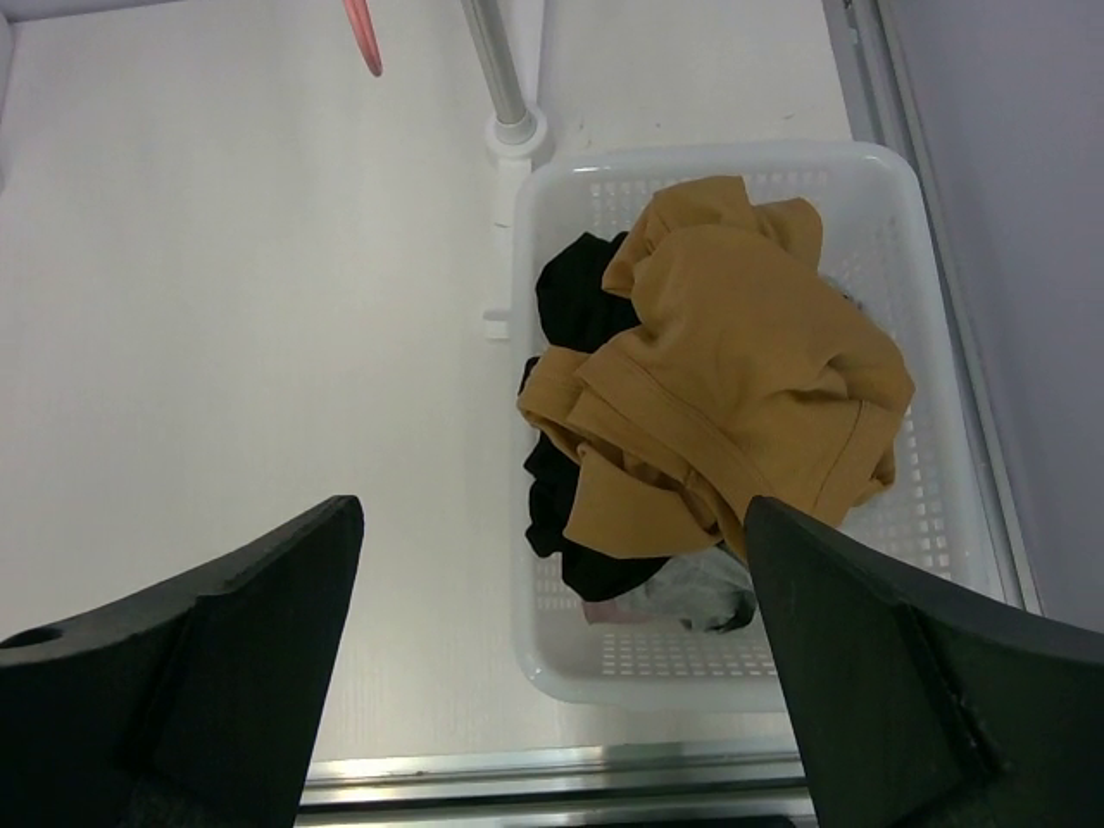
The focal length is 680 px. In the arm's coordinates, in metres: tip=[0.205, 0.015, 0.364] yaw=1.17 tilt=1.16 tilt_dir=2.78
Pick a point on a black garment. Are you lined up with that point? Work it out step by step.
Black garment: at (580, 314)
Going straight down, the gripper lands at: (599, 578)
Error right in the picture ≈ -0.006 m
Error up in the picture ≈ 0.154 m
Picture right, in the arm's axes = (cos(yaw), sin(yaw)) = (cos(1.17), sin(1.17)) = (0.390, 0.921)
Picture up, in the arm's axes = (-sin(yaw), cos(yaw)) = (-0.921, 0.390)
Move = error right × picture right + error up × picture up = -0.006 × (0.390, 0.921) + 0.154 × (-0.921, 0.390) = (-0.144, 0.055) m
Goal = tip + move = (0.205, 0.015) + (-0.144, 0.055) = (0.061, 0.070) m
Length of the move = √((-0.144)² + 0.055²) = 0.154 m
Lined up (within 0.02 m)? 0.154 ≥ 0.02, so no
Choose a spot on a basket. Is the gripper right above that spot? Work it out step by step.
Basket: at (925, 521)
Going straight down, the gripper lands at: (599, 578)
Error right in the picture ≈ 0.199 m
Error up in the picture ≈ 0.032 m
Picture right, in the arm's axes = (cos(yaw), sin(yaw)) = (cos(1.17), sin(1.17)) = (0.390, 0.921)
Picture up, in the arm's axes = (-sin(yaw), cos(yaw)) = (-0.921, 0.390)
Move = error right × picture right + error up × picture up = 0.199 × (0.390, 0.921) + 0.032 × (-0.921, 0.390) = (0.048, 0.196) m
Goal = tip + move = (0.205, 0.015) + (0.048, 0.196) = (0.253, 0.211) m
Length of the move = √(0.048² + 0.196²) = 0.202 m
Lined up (within 0.02 m)? 0.202 ≥ 0.02, so no
